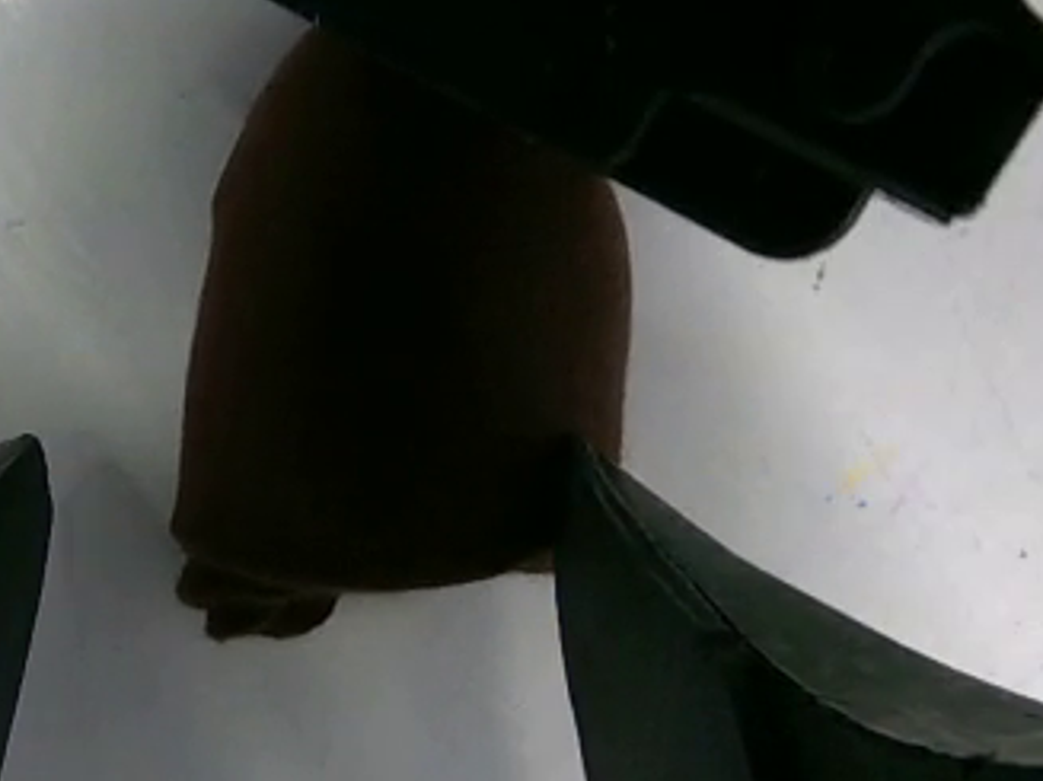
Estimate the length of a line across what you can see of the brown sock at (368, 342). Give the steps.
Actual size ≈ 5.4 cm
Opposite edges: (196, 327), (625, 366)
Size in pixels = √((625 - 196)² + (366 - 327)²) = 431 px
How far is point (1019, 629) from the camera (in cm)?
20.0
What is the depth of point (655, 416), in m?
0.184
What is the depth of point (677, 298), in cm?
18.5
